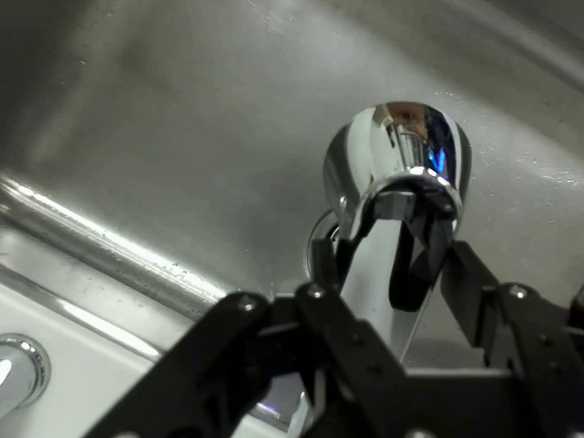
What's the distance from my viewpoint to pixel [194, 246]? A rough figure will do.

about 48 cm

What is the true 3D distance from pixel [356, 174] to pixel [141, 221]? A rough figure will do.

about 34 cm

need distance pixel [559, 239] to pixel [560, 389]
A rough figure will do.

about 47 cm

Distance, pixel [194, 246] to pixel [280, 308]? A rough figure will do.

about 36 cm

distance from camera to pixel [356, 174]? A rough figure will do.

about 18 cm

